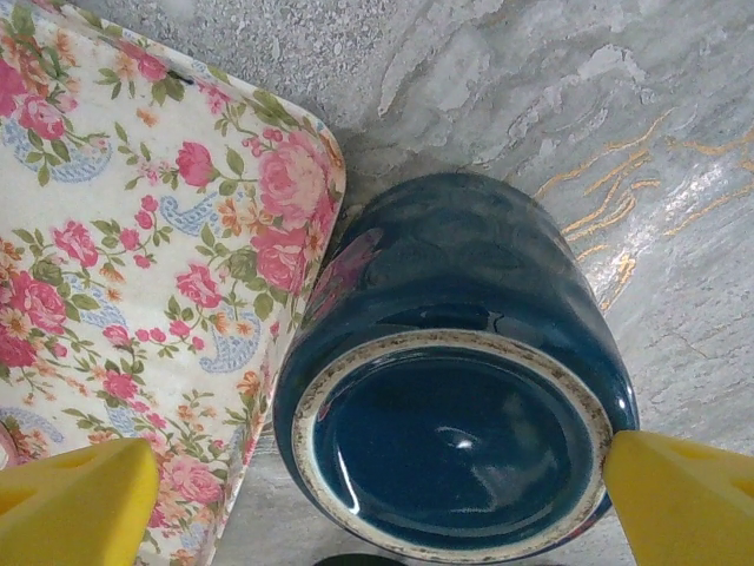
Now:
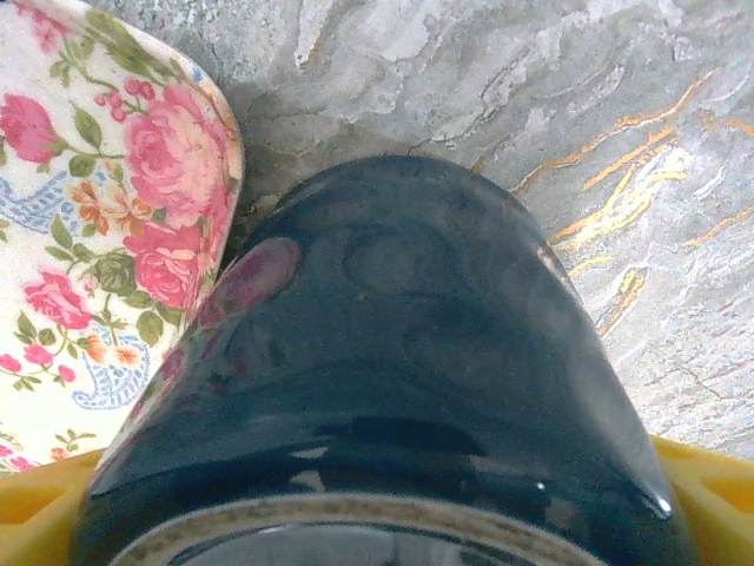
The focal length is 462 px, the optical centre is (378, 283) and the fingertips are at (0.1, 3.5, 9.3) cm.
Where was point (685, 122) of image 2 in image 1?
[654, 145]
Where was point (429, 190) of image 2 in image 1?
[473, 194]
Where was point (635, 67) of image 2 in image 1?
[615, 109]
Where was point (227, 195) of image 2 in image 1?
[333, 203]
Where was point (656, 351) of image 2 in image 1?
[651, 320]
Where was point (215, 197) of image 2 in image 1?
[320, 206]
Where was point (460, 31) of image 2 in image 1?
[491, 89]
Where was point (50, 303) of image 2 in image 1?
[193, 288]
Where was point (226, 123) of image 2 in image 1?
[336, 155]
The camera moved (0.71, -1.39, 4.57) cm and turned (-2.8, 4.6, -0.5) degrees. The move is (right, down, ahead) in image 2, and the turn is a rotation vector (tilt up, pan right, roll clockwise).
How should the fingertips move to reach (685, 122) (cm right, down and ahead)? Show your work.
Match in image 1: (654, 145)
Lens distortion: small
Corrected for the turn = (654, 145) rotated by (2.8, -4.6, 0.5) degrees = (611, 129)
Parallax in x = 611 - 685 = -74 px
Pixels from centre = 611 - 378 = 233 px
Depth = (focal length * move right - pixels from centre * move ahead) / parallax = (462 * 0.71 - 233 * 4.57) / (-74) = (328.02 - 1064.81) / (-74) = -736.79 / (-74) = 10.0 cm
Right of the camera = (x - centre x) * depth / focal length = (685 - 378) * 10.0 / 462 = 6.6 cm
Down from the camera = (y - centre y) * depth / focal length = (122 - 283) * 10.0 / 462 = -3.5 cm
From the fingertips = (right, down, depth) - fingertips = (6.6, -3.5, 10.0) - (0.1, 3.5, 9.3) = (6.5, -7.0, 0.7) cm
Is that point where the fingertips would close? no
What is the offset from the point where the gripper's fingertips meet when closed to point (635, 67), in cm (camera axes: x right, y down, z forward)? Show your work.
Match in image 1: (615, 109)
Lens distortion: small
Corrected for the turn = (615, 109) rotated by (2.8, -4.6, 0.5) degrees = (575, 92)
Parallax in x = 575 - 635 = -60 px
Pixels from centre = 575 - 378 = 197 px
Depth = (focal length * move right - pixels from centre * move ahead) / parallax = (462 * 0.71 - 197 * 4.57) / (-60) = (328.02 - 900.29) / (-60) = -572.27 / (-60) = 9.5 cm
Right of the camera = (x - centre x) * depth / focal length = (635 - 378) * 9.5 / 462 = 5.3 cm
Down from the camera = (y - centre y) * depth / focal length = (67 - 283) * 9.5 / 462 = -4.4 cm
From the fingertips = (right, down, depth) - fingertips = (5.3, -4.4, 9.5) - (0.1, 3.5, 9.3) = (5.2, -7.9, 0.2) cm
Is that point where the fingertips would close? no
